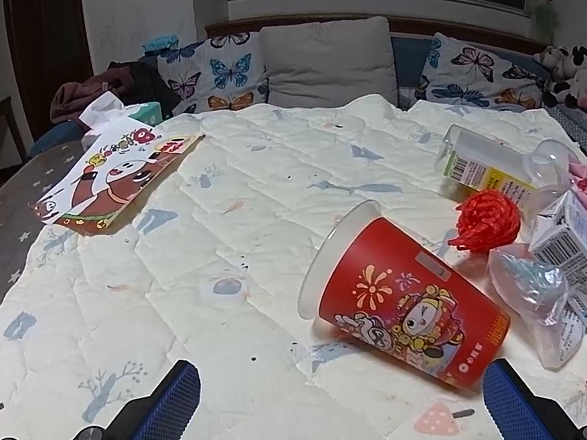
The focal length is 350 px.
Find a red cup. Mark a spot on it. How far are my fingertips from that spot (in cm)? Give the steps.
Where the fingertips would meet: at (337, 356), depth ≈ 13.1 cm
Red cup: at (405, 312), depth ≈ 18.8 cm
Forward = object depth - fingertip depth = 18.8 - 13.1 = 5.7 cm
Right of the fingertips ≈ 3.7 cm
Down from the fingertips ≈ -0.9 cm
Distance = sqrt(forward^2 + right^2 + down^2) = sqrt(5.7^2 + 3.7^2 + (-0.9)^2) = 6.9 cm
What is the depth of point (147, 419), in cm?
7.4
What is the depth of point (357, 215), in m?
0.21
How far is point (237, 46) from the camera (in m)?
1.36
